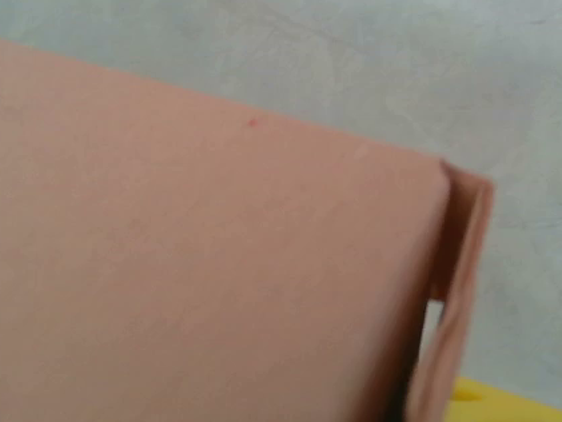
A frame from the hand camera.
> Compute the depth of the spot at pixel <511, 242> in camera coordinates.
From the viewpoint of this photo, the spot at pixel <511, 242> is 17.8 centimetres away.
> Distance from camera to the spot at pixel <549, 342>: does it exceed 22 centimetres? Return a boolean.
false
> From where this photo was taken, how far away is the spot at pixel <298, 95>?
The distance from the camera to the spot at pixel <298, 95> is 20.2 centimetres.
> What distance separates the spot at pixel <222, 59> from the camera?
The camera's distance to the spot at pixel <222, 59> comes out to 21.0 centimetres.
